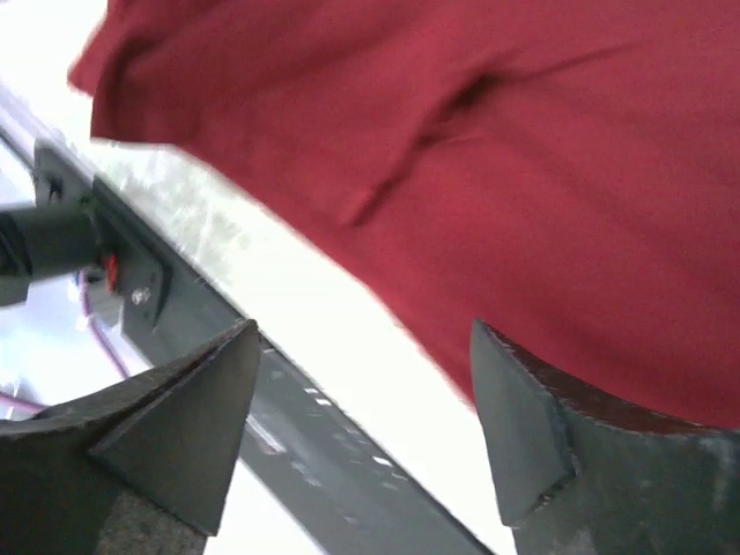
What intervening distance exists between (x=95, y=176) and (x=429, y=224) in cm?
32.7

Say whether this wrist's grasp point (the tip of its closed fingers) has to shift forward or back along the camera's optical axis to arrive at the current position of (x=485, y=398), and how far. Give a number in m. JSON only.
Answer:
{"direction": "back", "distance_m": 0.025}

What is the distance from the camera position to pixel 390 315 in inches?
9.65

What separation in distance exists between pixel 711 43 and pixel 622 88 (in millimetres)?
25

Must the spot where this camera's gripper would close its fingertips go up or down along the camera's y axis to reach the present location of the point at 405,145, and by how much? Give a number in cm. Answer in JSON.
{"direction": "up", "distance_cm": 7.6}

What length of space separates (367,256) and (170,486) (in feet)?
0.527

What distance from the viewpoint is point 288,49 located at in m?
0.210

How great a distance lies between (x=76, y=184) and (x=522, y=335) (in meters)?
0.398

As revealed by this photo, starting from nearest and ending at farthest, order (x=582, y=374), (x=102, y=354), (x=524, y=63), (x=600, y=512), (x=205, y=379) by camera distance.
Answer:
1. (x=600, y=512)
2. (x=205, y=379)
3. (x=524, y=63)
4. (x=582, y=374)
5. (x=102, y=354)

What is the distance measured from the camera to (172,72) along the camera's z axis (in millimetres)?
235

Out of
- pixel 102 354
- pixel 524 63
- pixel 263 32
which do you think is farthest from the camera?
pixel 102 354

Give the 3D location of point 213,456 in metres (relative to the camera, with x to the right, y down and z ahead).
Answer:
(-0.039, 0.043, 0.107)

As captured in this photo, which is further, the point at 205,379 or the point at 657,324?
the point at 657,324

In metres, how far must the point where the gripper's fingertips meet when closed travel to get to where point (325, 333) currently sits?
0.133

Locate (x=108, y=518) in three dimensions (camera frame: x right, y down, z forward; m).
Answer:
(-0.041, 0.037, 0.068)

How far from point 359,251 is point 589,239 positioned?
0.363 ft

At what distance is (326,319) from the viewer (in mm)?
274

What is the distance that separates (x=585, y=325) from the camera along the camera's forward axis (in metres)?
0.182

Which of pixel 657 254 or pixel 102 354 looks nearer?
pixel 657 254

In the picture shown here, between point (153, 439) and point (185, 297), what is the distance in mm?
295

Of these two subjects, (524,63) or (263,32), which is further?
(263,32)

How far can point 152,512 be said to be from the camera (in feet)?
0.259

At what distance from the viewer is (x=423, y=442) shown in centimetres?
25.6

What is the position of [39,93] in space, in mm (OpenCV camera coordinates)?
(-308, -165, 407)

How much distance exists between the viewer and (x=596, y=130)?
0.161 m

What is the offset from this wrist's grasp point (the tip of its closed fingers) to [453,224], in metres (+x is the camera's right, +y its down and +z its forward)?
(0.038, -0.041, 0.052)

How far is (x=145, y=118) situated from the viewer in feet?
0.818
